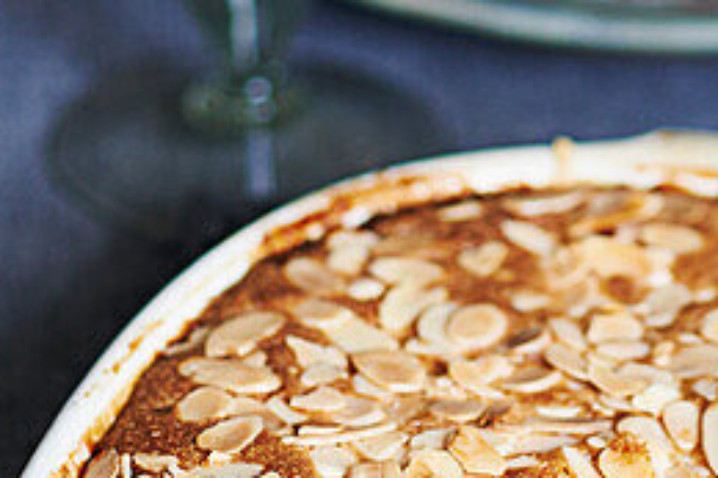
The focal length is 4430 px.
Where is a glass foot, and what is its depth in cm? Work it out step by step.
Location: (225, 164)
Opposite edges: (48, 167), (437, 122)
Size in pixels = √((437 - 48)² + (167 - 122)²) = 392 px
True size ≈ 8.4 cm
Depth = focal length · true size / size in pixels = 4430 · 8.4 / 392 = 94.9 cm
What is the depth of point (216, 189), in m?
0.93
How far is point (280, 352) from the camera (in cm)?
80.0
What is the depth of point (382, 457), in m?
0.78
